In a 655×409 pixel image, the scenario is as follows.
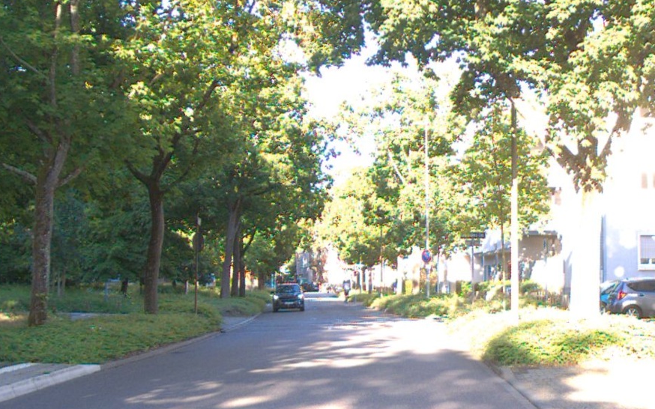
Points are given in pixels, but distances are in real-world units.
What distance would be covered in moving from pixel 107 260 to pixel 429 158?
1833cm

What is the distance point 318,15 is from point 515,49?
7.49m

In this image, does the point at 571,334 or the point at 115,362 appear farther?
the point at 115,362

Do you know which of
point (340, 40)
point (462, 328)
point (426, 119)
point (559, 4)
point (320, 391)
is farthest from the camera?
point (426, 119)

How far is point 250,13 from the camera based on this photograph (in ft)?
109

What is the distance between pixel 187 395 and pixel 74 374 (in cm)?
479

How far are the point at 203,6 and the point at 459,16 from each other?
402 inches

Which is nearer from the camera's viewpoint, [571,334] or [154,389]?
[154,389]

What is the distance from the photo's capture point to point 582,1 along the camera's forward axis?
19.4 metres

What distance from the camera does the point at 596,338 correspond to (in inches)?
781

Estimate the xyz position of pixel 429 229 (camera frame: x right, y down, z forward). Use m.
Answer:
(4.59, 1.06, 54.55)

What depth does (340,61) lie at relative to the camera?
2719 cm

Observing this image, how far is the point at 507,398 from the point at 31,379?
7.04 m

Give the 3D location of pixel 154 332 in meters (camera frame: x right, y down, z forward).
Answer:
(-3.94, 2.79, 27.89)

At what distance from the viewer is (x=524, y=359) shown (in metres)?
19.8

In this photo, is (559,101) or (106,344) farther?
(106,344)

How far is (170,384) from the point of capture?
17.5 metres

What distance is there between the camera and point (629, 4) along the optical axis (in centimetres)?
1995

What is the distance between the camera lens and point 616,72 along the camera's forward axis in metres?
20.0

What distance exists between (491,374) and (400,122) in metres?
50.1

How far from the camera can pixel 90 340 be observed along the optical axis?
75.4ft

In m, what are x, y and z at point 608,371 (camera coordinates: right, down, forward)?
(4.29, 2.43, 18.12)

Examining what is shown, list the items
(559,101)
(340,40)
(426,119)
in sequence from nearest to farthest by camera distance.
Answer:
(559,101)
(340,40)
(426,119)
